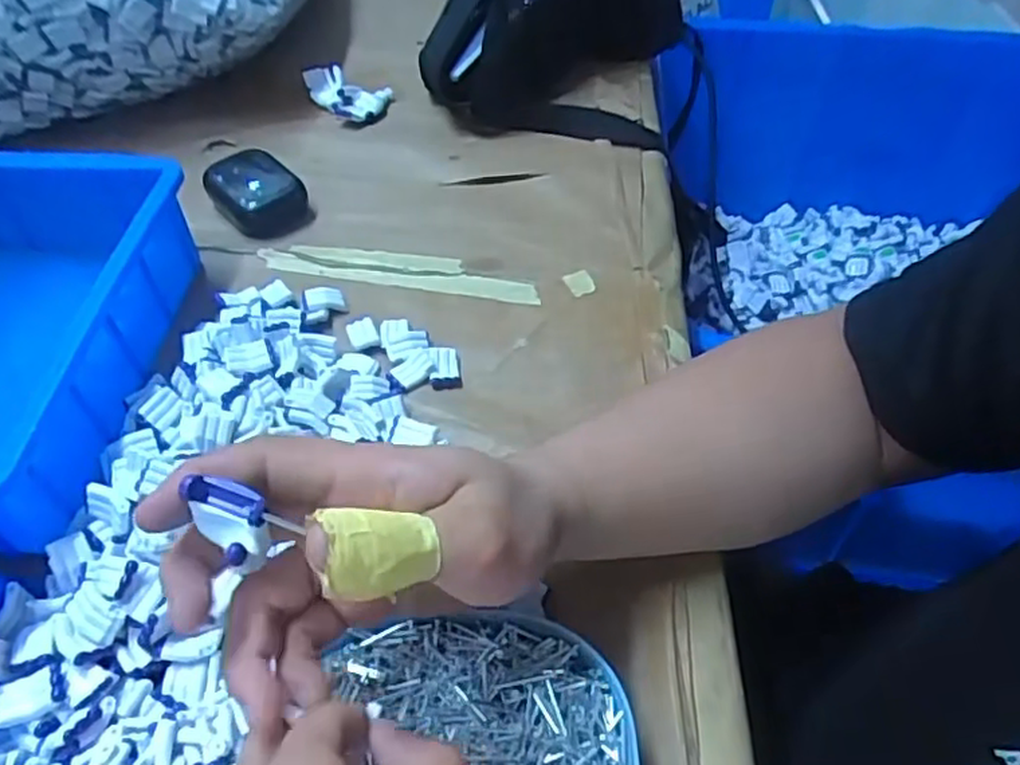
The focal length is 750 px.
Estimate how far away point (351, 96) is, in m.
0.600
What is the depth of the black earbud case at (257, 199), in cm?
52.4
